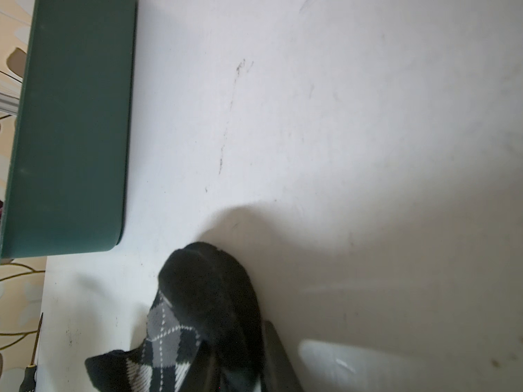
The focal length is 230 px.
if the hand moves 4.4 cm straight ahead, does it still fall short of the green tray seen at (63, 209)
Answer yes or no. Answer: Yes
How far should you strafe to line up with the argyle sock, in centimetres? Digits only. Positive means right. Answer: -0.6
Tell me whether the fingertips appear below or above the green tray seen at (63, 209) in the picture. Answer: Below
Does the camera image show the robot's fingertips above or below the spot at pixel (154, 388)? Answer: Above
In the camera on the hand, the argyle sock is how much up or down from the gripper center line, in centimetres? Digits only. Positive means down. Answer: -1.1
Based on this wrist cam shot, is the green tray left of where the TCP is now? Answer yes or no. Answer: Yes
